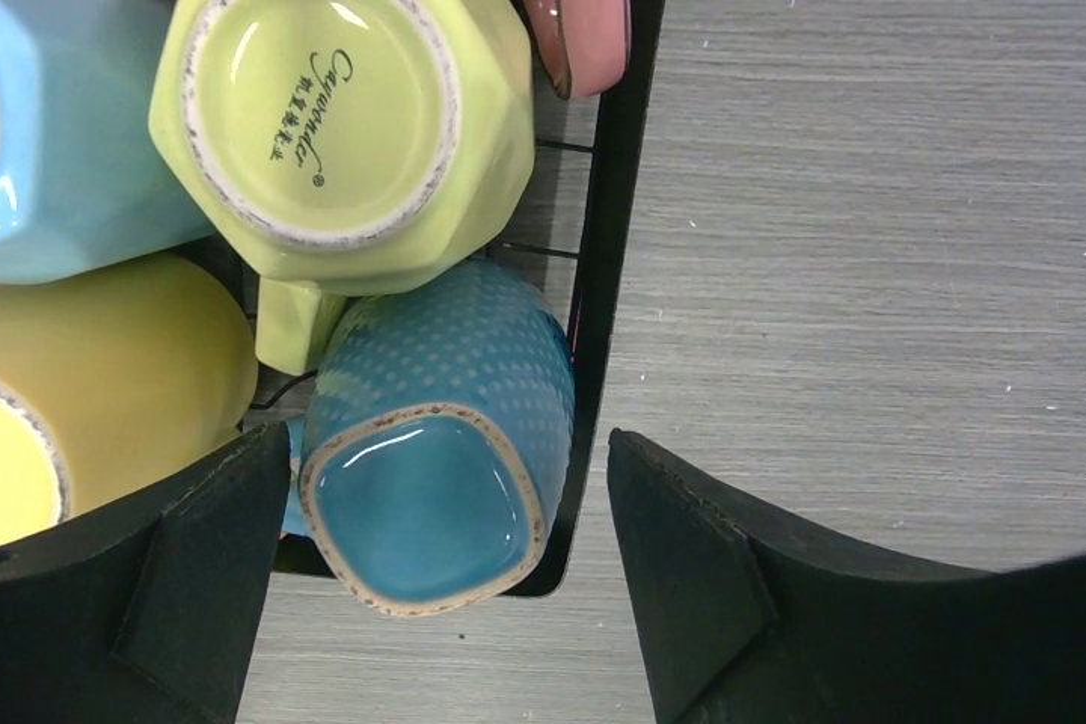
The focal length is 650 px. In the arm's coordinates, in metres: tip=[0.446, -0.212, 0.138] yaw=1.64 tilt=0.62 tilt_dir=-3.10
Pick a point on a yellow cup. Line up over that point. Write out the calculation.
Yellow cup: pixel (76, 392)
Spot straight below the gripper: (446, 444)
Offset right in the picture: about -0.085 m
Offset up in the picture: about 0.012 m
Picture right, in the arm's axes = (cos(yaw), sin(yaw)) = (cos(1.64), sin(1.64)) = (-0.069, 0.998)
Picture up, in the arm's axes = (-sin(yaw), cos(yaw)) = (-0.998, -0.069)
Move = offset right * picture right + offset up * picture up = -0.085 * (-0.069, 0.998) + 0.012 * (-0.998, -0.069) = (-0.006, -0.086) m
Target = tip + move = (0.446, -0.212) + (-0.006, -0.086) = (0.440, -0.298) m
Length of the move = sqrt((-0.006)^2 + (-0.086)^2) = 0.086 m
Lined up to begin with (within 0.02 m)? 0.086 >= 0.02, so no
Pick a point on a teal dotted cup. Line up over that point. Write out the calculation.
Teal dotted cup: pixel (451, 379)
Spot straight below the gripper: (446, 444)
Offset right in the picture: about 0.001 m
Offset up in the picture: about 0.017 m
Picture right, in the arm's axes = (cos(yaw), sin(yaw)) = (cos(1.64), sin(1.64)) = (-0.069, 0.998)
Picture up, in the arm's axes = (-sin(yaw), cos(yaw)) = (-0.998, -0.069)
Move = offset right * picture right + offset up * picture up = 0.001 * (-0.069, 0.998) + 0.017 * (-0.998, -0.069) = (-0.017, 0.000) m
Target = tip + move = (0.446, -0.212) + (-0.017, 0.000) = (0.429, -0.212) m
Length of the move = sqrt((-0.017)^2 + 0.000^2) = 0.017 m
Lined up to begin with (within 0.02 m)? 0.017 < 0.02, so yes
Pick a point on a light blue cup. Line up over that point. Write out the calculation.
Light blue cup: pixel (14, 151)
Spot straight below the gripper: (446, 444)
Offset right in the picture: about -0.078 m
Offset up in the picture: about 0.064 m
Picture right, in the arm's axes = (cos(yaw), sin(yaw)) = (cos(1.64), sin(1.64)) = (-0.069, 0.998)
Picture up, in the arm's axes = (-sin(yaw), cos(yaw)) = (-0.998, -0.069)
Move = offset right * picture right + offset up * picture up = -0.078 * (-0.069, 0.998) + 0.064 * (-0.998, -0.069) = (-0.058, -0.082) m
Target = tip + move = (0.446, -0.212) + (-0.058, -0.082) = (0.388, -0.294) m
Length of the move = sqrt((-0.058)^2 + (-0.082)^2) = 0.100 m
Lined up to begin with (within 0.02 m)? 0.100 >= 0.02, so no
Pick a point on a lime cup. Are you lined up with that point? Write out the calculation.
Lime cup: pixel (347, 122)
Spot straight below the gripper: (446, 444)
Offset right in the picture: about -0.017 m
Offset up in the picture: about 0.067 m
Picture right, in the arm's axes = (cos(yaw), sin(yaw)) = (cos(1.64), sin(1.64)) = (-0.069, 0.998)
Picture up, in the arm's axes = (-sin(yaw), cos(yaw)) = (-0.998, -0.069)
Move = offset right * picture right + offset up * picture up = -0.017 * (-0.069, 0.998) + 0.067 * (-0.998, -0.069) = (-0.066, -0.022) m
Target = tip + move = (0.446, -0.212) + (-0.066, -0.022) = (0.380, -0.234) m
Length of the move = sqrt((-0.066)^2 + (-0.022)^2) = 0.070 m
Lined up (within 0.02 m)? 0.070 >= 0.02, so no
